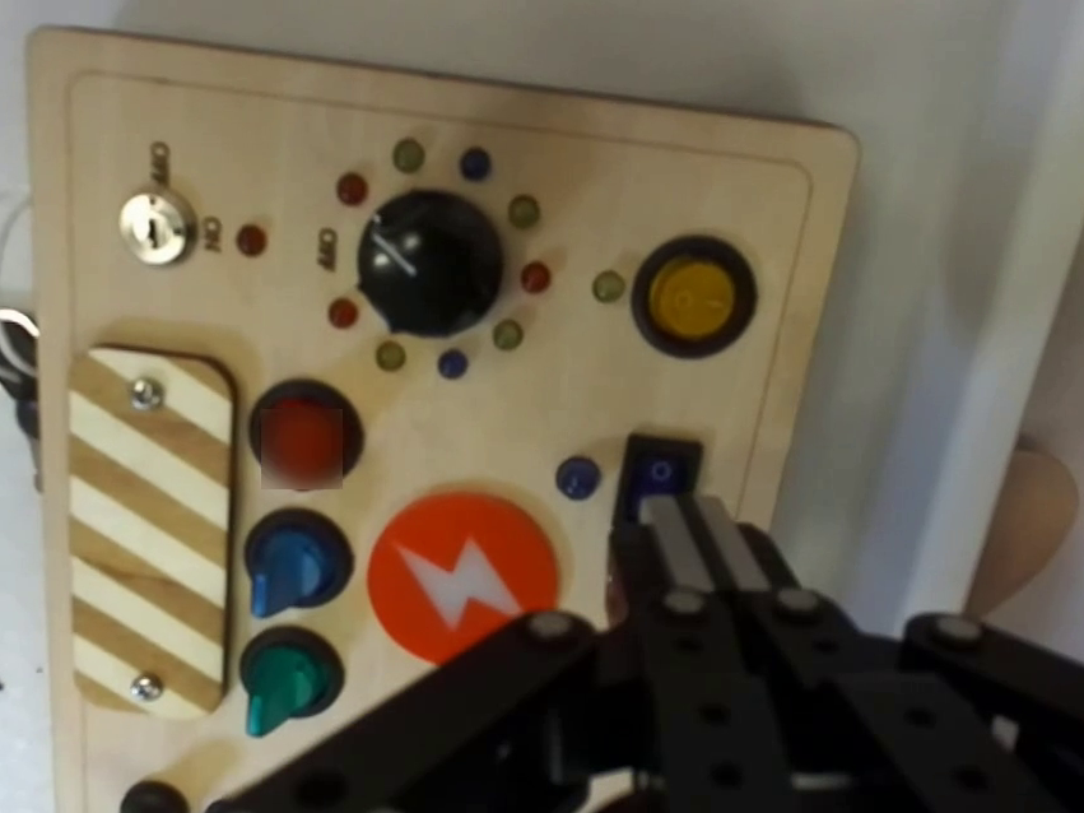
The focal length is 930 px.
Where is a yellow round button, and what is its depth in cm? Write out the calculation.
Pixel: (691, 291)
Endpoints: (649, 292), (732, 306)
Size in the image = √((732 - 649)² + (306 - 292)²) = 84 px
Real size ≈ 1.6 cm
Distance from the camera = focal length × real size / size in the image = 930 × 1.6 / 84 = 17.7 cm
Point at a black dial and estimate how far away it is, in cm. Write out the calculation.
Pixel: (431, 244)
Endpoints: (429, 191), (429, 337)
Size in the image = 337 - 191 = 146 px
Real size ≈ 2.5 cm
Distance from the camera = focal length × real size / size in the image = 930 × 2.5 / 146 = 15.9 cm
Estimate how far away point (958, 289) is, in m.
0.19
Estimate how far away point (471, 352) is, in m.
0.18
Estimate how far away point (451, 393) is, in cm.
18.3
